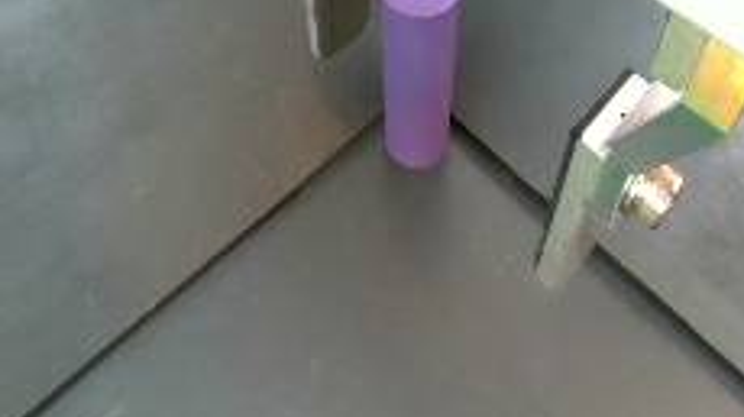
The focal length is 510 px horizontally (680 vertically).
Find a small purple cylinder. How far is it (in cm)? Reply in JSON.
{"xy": [422, 63], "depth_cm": 32.1}
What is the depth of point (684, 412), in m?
0.295
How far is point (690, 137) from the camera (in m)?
0.093
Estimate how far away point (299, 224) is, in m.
0.356
